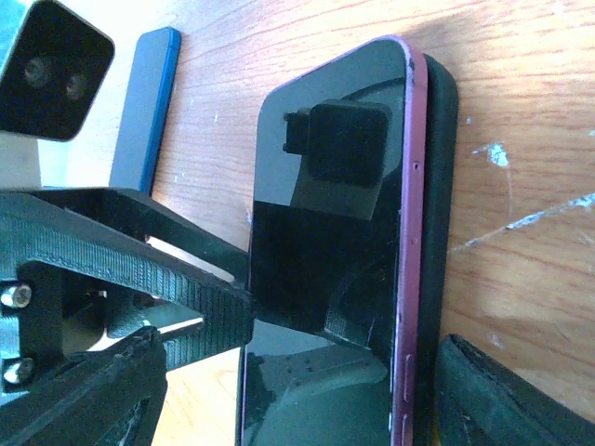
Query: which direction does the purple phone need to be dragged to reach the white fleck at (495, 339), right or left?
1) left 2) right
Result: 2
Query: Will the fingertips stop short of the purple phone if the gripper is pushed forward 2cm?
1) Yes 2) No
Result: 2
